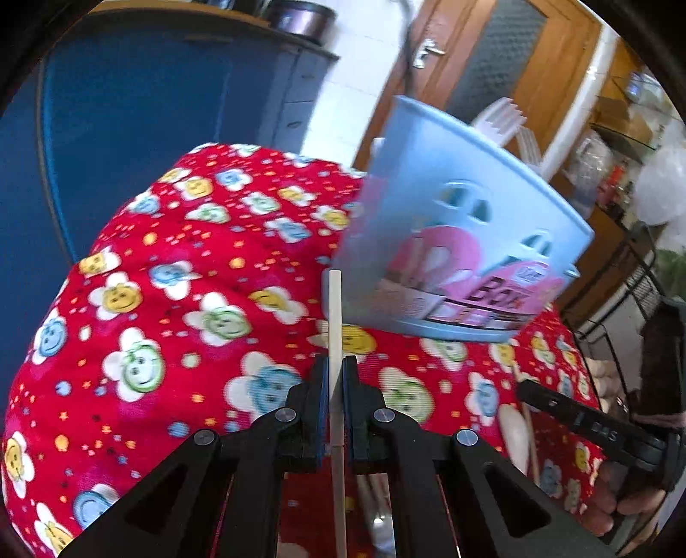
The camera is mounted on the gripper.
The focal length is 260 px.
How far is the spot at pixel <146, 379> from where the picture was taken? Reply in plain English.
Along the camera's viewing axis, the spot at pixel <146, 379> is 0.102 meters out.

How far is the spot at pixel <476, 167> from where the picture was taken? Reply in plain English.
Along the camera's viewing axis, the spot at pixel <476, 167> is 0.094 meters out.

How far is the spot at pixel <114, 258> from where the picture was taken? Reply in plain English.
Along the camera's viewing axis, the spot at pixel <114, 258> is 0.141 meters out.

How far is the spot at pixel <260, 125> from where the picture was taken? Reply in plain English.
Along the camera's viewing axis, the spot at pixel <260, 125> is 0.748 meters out.

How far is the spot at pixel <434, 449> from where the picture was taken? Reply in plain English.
Along the camera's viewing axis, the spot at pixel <434, 449> is 0.067 meters out.

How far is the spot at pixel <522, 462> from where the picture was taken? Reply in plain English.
Along the camera's viewing axis, the spot at pixel <522, 462> is 0.129 meters out.

